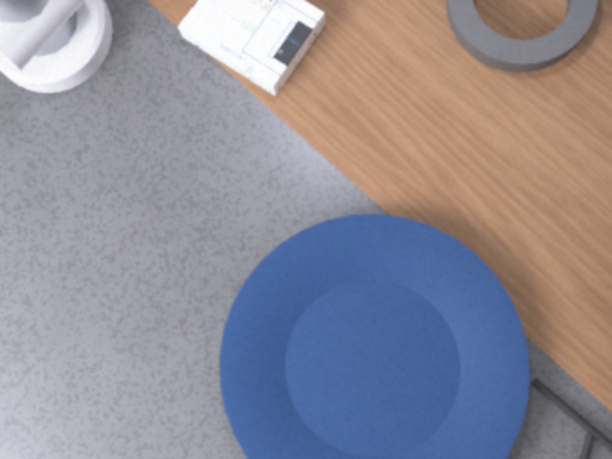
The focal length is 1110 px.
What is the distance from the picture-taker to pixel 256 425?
0.84m

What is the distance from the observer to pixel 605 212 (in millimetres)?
862

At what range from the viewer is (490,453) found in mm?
826

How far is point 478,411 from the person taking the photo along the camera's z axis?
32.88 inches

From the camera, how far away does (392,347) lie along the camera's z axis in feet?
2.79

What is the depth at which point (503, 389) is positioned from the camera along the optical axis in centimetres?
83.3

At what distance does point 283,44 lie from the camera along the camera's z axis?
2.838ft

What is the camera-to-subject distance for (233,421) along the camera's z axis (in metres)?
0.84

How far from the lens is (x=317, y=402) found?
0.85 meters
